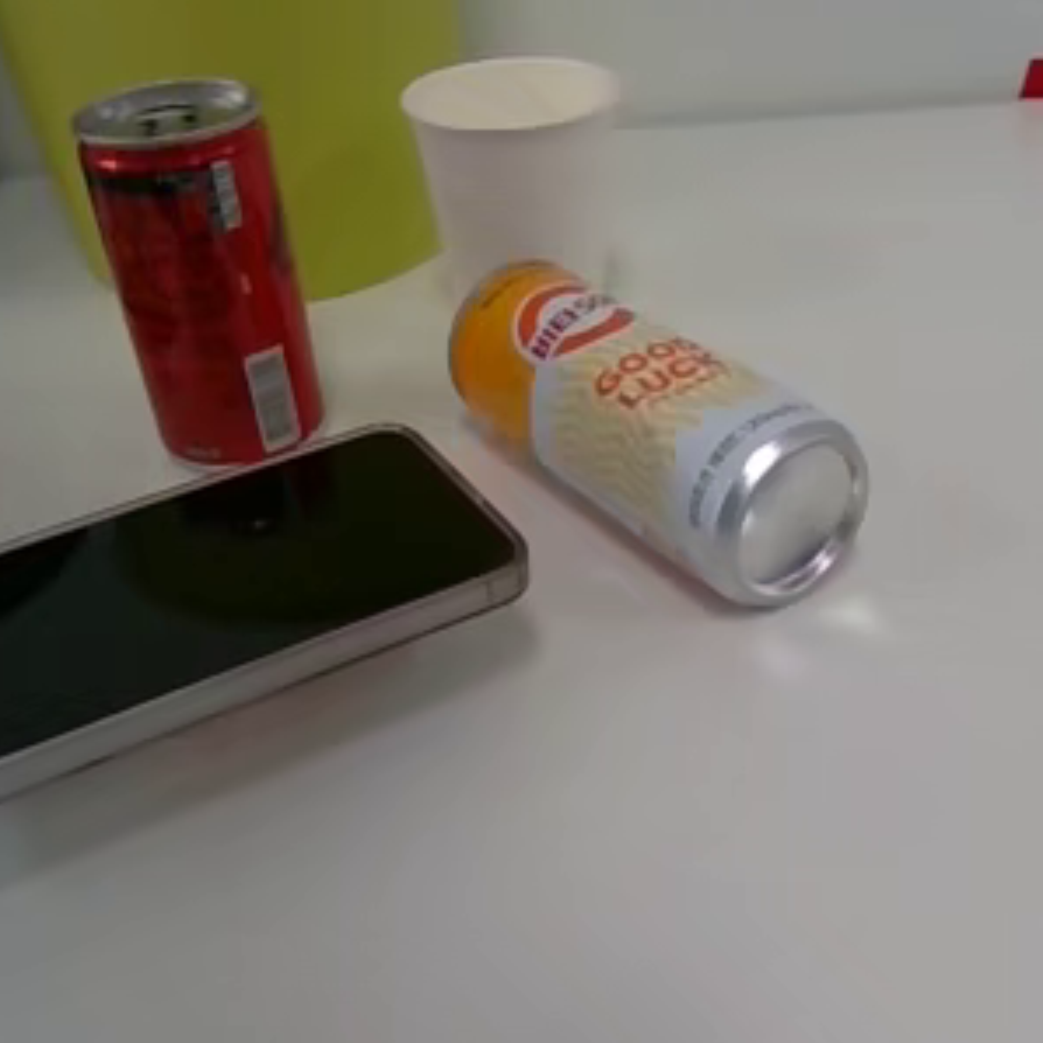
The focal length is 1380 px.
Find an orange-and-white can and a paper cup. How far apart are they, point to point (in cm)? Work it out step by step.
Orange-and-white can: at (726, 474), depth ≈ 33.4 cm
Paper cup: at (498, 166), depth ≈ 43.0 cm
Gap across the image ≈ 12.9 cm
Depth gap = 43.0 - 33.4 = 9.6 cm
Total distance = √(gap across the image² + depth gap²) = √(12.9² + 9.6²) = 16.1 cm
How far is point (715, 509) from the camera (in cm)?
33.7
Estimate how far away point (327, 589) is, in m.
0.319
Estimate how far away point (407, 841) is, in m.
0.308
